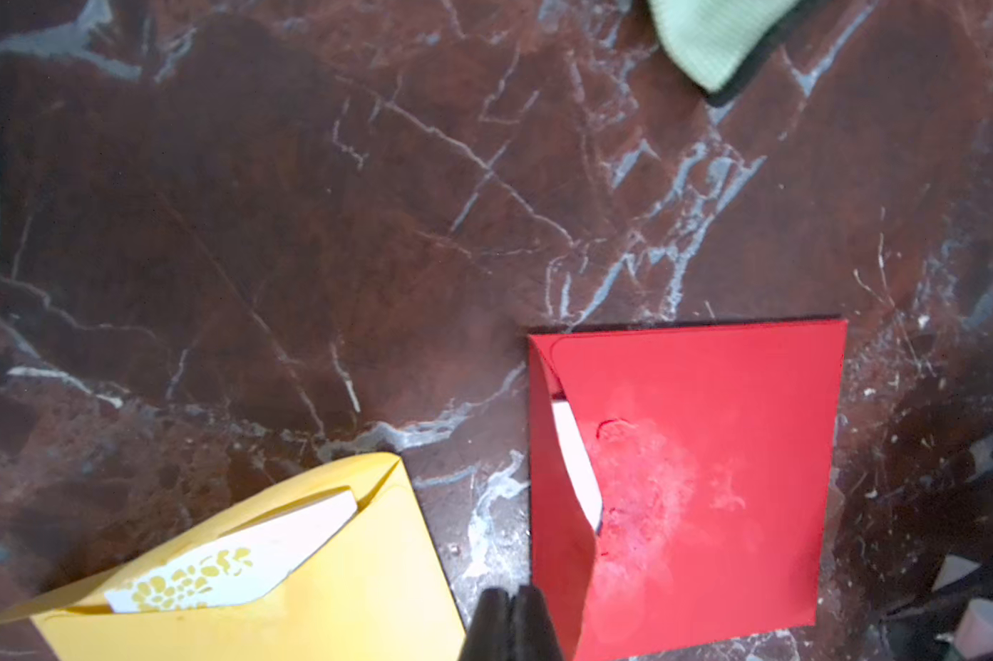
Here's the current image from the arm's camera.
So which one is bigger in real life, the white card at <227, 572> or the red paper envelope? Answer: The red paper envelope.
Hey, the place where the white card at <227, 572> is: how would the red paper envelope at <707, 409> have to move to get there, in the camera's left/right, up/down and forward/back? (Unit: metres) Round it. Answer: Left: 0.15 m; down: 0.04 m; back: 0.02 m.
